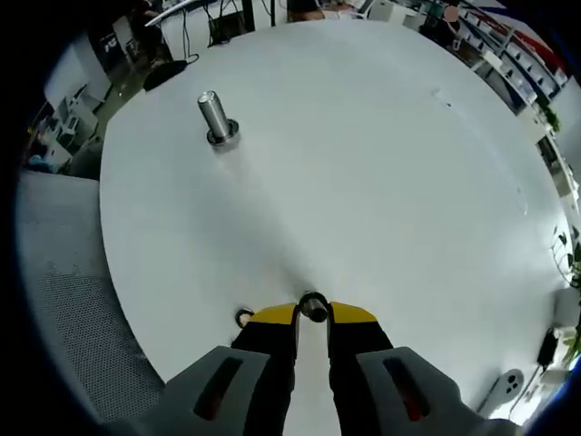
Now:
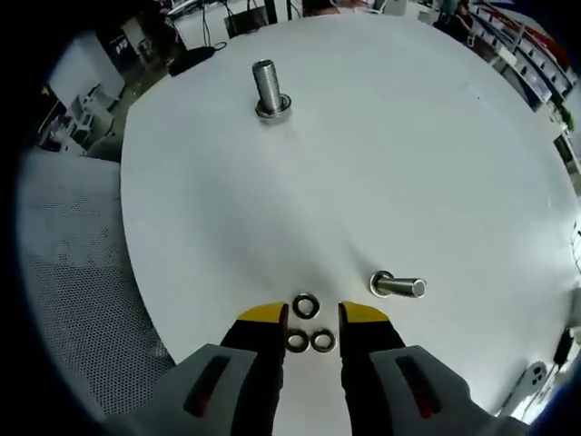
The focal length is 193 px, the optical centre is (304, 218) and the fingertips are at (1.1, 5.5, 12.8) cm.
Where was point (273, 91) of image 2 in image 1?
[220, 120]
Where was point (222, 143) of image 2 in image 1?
[181, 168]
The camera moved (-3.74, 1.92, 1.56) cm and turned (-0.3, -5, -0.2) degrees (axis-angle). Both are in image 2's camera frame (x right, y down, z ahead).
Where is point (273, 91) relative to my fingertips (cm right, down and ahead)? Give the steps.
In image 1: (220, 120)
Lens distortion: too large to triangulate
Estimated depth ≈ 13.9 cm
Right of the camera ≈ -2.7 cm
Down from the camera ≈ -11.1 cm
From the fingertips = (right, down, depth) - fingertips = (-2.7, -11.1, 13.9) - (1.1, 5.5, 12.8) = (-3.8, -16.6, 1.1) cm
Between the fingers? no
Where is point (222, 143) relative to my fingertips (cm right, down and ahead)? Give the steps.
In image 1: (181, 168)
Lens distortion: significant, but it mostly cancels in the depth
With the camera's turn undone = (181, 168) rotated by (0.3, 5, 0.2) degrees = (204, 169)
Parallax in y = 169 - 143 = 26 px
Pixels from centre = 169 - 218 = -49 px
Depth = (focal length · move down - pixels from centre · move ahead) / parallax = (193 · 1.92 - (-49) · 1.56) / 26 = (370.56 - (-76.44)) / 26 = 447 / 26 = 17.2 cm
Right of the camera ≈ -8.3 cm
Down from the camera ≈ -7.7 cm
From the fingertips = (right, down, depth) - fingertips = (-8.3, -7.7, 17.2) - (1.1, 5.5, 12.8) = (-9.4, -13.2, 4.4) cm
Between the fingers? no
